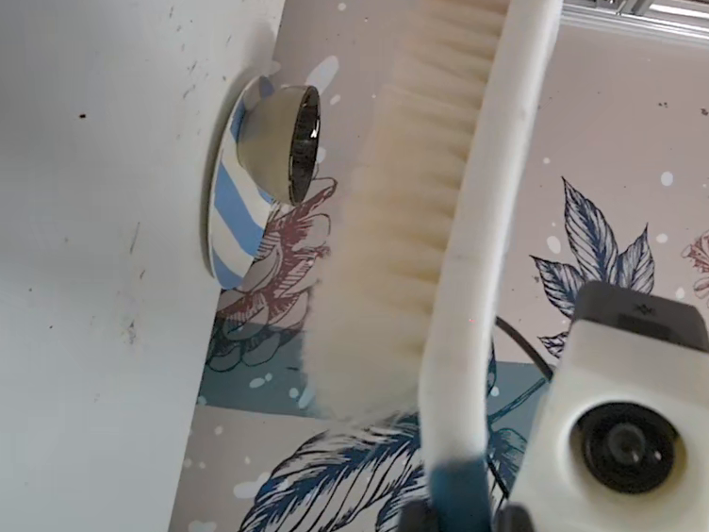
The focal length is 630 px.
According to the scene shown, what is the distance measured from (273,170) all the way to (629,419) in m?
0.51

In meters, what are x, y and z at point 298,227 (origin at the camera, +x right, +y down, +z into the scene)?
(-0.059, -0.046, 0.764)

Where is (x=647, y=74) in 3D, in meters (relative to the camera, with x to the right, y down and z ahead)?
(0.372, -0.226, 0.734)

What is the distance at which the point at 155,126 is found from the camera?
46.4 cm

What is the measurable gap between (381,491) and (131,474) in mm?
276

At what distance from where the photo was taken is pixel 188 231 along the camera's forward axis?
1.867 feet

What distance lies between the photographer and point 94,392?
1.521 feet

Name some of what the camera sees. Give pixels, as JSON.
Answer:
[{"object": "brush", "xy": [458, 207]}]

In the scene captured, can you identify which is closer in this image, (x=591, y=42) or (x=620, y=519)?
(x=620, y=519)

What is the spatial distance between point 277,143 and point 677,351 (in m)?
0.51

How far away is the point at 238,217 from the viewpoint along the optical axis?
67.4cm

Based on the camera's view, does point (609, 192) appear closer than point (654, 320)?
No

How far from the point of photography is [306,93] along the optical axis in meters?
0.62

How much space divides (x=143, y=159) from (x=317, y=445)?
1.279ft

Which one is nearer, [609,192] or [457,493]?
[457,493]

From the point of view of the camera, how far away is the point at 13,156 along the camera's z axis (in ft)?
1.08

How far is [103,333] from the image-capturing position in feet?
1.50

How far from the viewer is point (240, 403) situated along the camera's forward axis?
752mm
